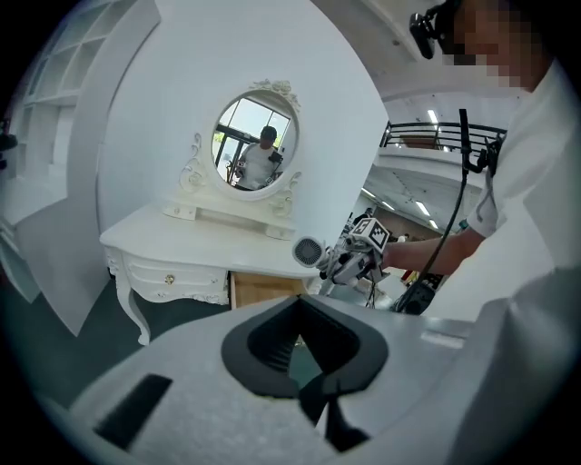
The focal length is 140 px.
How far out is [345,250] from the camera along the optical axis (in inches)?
14.56

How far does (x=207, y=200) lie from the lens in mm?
694

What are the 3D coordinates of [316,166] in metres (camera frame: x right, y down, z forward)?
(0.157, -0.431, 0.856)

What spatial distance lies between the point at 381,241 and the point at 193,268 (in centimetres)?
60.1

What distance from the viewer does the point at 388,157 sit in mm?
2516

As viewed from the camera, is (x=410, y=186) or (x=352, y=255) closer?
(x=352, y=255)

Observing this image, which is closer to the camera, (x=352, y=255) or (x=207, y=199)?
(x=352, y=255)

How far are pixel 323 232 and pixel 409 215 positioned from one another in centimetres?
551.2

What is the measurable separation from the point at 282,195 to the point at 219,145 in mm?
478

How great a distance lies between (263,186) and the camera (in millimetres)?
818

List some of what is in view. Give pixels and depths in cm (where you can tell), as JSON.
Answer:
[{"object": "oval mirror", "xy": [251, 144]}, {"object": "person", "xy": [263, 158], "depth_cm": 75.8}]

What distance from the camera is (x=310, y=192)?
3.025 feet

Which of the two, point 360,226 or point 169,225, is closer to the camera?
point 360,226

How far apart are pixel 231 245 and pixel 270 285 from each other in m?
0.266

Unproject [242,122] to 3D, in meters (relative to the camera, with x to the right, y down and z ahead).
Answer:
(-0.280, -0.614, 0.625)

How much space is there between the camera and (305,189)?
90.0 cm

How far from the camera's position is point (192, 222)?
2.026ft

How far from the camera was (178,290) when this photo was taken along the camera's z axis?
1.405ft
